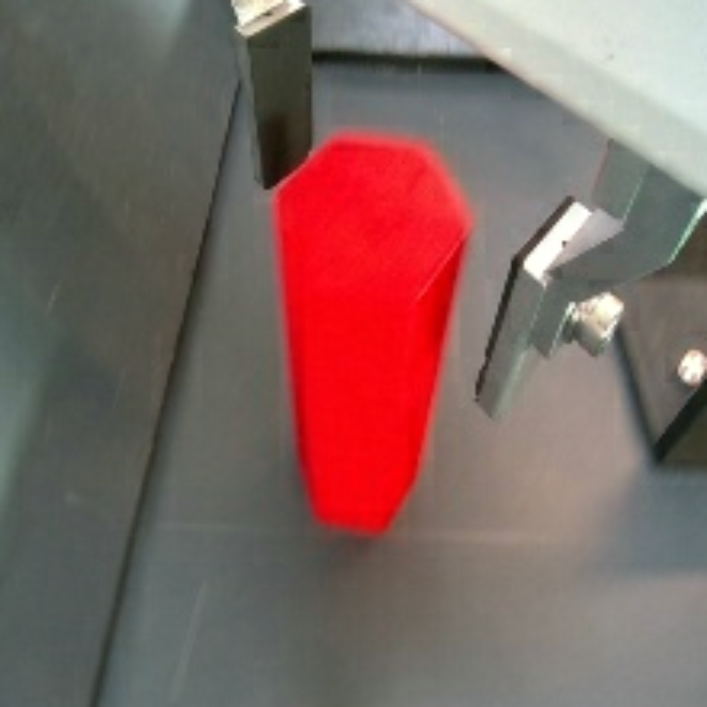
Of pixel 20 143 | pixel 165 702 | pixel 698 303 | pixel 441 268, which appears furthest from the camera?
pixel 698 303

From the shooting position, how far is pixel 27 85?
0.650 feet

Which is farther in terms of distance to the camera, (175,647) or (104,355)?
(104,355)

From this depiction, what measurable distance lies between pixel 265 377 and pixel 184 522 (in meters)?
0.058

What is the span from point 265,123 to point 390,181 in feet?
0.117

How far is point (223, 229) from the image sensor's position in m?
0.268

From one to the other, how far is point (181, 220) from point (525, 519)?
18.7 cm

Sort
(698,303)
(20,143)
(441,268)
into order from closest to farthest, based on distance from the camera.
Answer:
(441,268) → (20,143) → (698,303)

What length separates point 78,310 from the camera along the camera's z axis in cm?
19.0

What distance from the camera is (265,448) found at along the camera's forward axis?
209 millimetres

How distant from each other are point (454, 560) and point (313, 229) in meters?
0.116

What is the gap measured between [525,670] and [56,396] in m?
0.179

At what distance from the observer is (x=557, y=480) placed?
8.15 inches

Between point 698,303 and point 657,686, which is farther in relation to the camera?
point 698,303

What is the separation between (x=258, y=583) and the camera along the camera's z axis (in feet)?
0.603

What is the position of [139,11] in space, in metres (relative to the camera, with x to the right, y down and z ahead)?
(-0.112, -0.135, 0.263)

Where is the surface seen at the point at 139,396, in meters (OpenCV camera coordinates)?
(-0.086, 0.013, 0.201)

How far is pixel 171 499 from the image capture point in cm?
19.7

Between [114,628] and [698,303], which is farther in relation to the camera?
[698,303]

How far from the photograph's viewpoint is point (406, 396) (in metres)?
0.140

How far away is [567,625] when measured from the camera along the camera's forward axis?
0.180 meters

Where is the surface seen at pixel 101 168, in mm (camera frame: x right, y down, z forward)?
(-109, -60, 216)

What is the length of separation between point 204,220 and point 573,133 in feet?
0.753
